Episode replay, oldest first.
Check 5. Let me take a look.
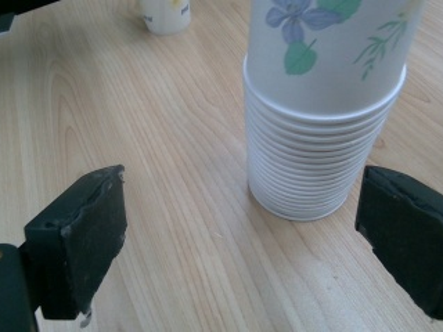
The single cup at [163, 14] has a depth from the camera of 0.321 meters.
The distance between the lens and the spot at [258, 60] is 0.123 meters.
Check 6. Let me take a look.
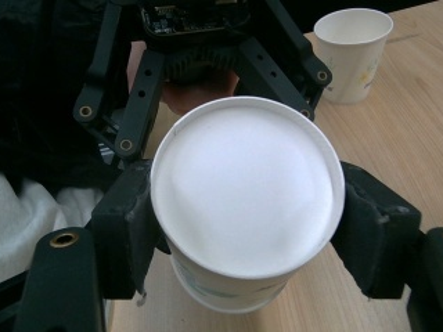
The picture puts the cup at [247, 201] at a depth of 0.083 meters.
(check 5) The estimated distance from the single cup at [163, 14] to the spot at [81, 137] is 0.161 meters.
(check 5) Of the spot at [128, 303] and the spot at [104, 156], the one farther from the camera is the spot at [104, 156].
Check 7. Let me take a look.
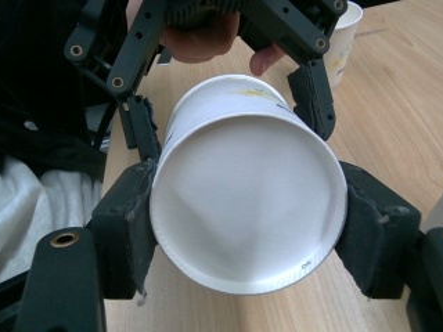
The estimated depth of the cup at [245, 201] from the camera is 0.081 meters.
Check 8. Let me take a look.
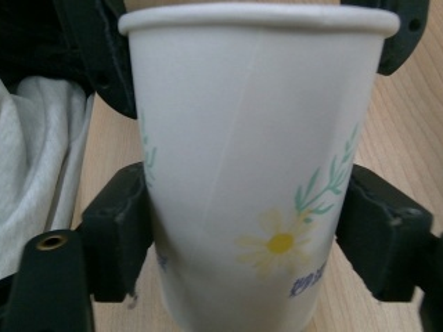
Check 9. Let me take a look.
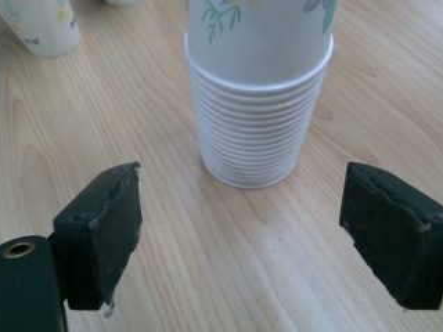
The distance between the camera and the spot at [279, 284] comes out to 0.178 meters.
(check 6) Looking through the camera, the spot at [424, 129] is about 0.298 meters away.
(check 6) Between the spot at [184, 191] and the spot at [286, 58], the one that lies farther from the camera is the spot at [286, 58].
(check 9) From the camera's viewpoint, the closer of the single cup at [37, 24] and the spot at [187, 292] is the spot at [187, 292].
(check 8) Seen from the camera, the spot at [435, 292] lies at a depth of 0.062 meters.
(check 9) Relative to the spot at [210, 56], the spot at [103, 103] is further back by 0.133 meters.
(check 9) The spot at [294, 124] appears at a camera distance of 0.161 meters.
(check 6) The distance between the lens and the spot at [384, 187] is 0.081 meters.
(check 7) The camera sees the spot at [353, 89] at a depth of 0.354 meters.
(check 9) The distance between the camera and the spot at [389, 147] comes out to 0.225 meters.
